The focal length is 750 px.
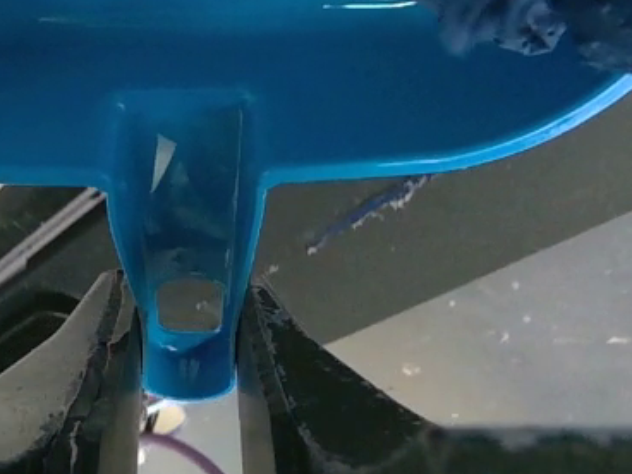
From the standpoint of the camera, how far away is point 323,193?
9.55 inches

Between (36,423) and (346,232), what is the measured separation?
0.194m

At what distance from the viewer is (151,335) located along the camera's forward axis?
0.130 m

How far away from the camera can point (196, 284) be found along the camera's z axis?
0.124 metres

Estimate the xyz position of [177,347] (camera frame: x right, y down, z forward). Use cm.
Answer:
(-2.5, 2.0, 13.2)

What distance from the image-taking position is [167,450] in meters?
0.437

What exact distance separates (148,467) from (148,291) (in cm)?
38.8

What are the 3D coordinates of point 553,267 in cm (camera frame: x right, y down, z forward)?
(8.6, 1.1, 29.4)

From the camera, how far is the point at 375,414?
8.1 cm

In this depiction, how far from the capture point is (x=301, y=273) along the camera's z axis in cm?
28.3

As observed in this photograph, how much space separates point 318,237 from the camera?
26.3 cm

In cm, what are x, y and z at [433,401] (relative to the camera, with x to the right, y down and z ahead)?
(5.8, 8.4, 40.4)

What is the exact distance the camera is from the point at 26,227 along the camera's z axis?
0.248 m

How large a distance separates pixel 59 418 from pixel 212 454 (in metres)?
0.398

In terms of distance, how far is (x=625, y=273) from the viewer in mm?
303

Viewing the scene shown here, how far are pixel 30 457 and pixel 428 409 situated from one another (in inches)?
14.71
